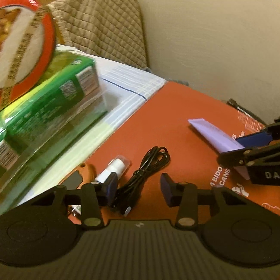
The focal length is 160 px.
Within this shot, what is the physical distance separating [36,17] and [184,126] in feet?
0.786

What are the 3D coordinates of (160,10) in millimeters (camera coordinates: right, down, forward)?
(97, -604, 567)

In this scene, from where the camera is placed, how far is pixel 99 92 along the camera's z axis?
0.206 m

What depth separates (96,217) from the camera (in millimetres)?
64

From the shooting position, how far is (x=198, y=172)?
0.183 meters

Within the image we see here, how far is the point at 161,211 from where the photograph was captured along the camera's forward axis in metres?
0.162

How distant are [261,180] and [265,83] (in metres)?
0.691

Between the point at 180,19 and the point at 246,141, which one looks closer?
the point at 246,141

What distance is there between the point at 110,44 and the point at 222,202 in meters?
0.669

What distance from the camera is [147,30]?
27.30 inches

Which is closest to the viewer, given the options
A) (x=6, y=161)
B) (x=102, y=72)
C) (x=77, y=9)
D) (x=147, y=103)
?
(x=6, y=161)

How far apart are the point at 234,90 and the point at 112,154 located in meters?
0.720

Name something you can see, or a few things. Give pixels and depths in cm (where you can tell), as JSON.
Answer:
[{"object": "spray bottle", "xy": [115, 169]}, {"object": "red box", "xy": [166, 120], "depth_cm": 23.4}, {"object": "lilac tube", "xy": [211, 132], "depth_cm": 18.6}, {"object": "black cable", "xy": [144, 172]}]

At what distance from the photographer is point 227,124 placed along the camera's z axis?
22.2 cm

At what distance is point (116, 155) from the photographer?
8.14 inches

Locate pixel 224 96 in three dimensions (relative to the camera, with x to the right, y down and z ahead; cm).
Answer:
(43.3, -22.1, 71.9)

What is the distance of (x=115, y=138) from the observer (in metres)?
0.221

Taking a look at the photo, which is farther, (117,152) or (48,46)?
(117,152)
